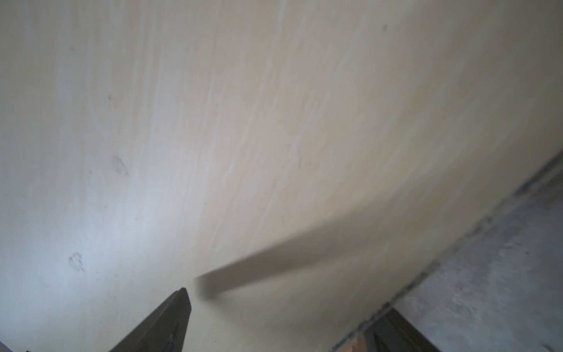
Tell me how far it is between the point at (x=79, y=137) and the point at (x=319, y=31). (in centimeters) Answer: 12.5 cm or so.
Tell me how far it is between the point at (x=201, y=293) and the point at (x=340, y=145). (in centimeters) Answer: 9.9 cm or so.
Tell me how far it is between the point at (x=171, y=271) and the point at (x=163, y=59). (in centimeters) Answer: 9.6 cm or so.
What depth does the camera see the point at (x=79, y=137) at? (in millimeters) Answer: It's roughly 103 mm from the lens.
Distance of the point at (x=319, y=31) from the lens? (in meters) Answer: 0.060 m from the camera.
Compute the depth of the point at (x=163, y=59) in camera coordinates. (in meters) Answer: 0.080 m.
